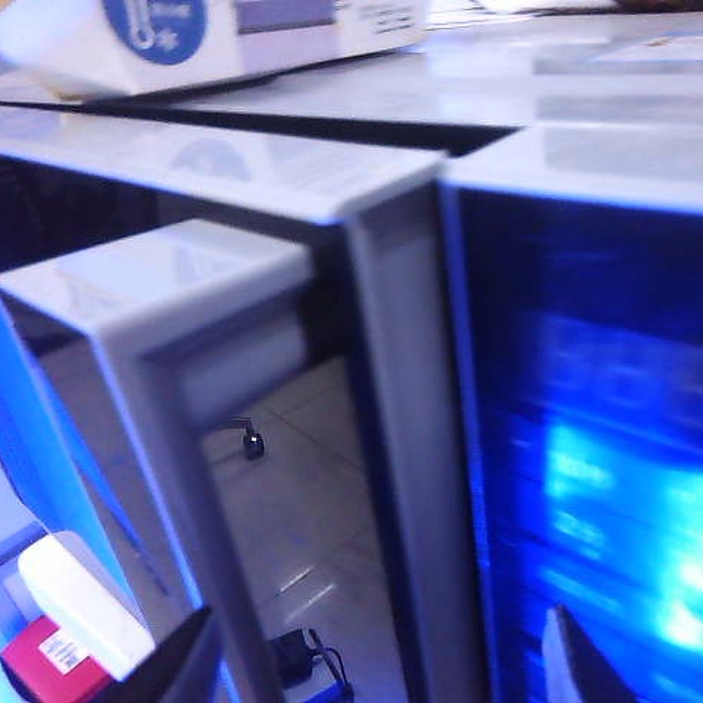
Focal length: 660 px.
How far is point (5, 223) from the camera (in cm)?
22.5
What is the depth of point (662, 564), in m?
0.119
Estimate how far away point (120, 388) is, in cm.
9.4
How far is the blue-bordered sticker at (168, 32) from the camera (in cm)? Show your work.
Physical size ≈ 2.5 cm
Edges: (116, 32), (204, 32)
Size in pixels = 204 - 116 = 88 px
Depth = focal length · physical size / size in pixels = 660 · 2.5 / 88 = 18.8 cm
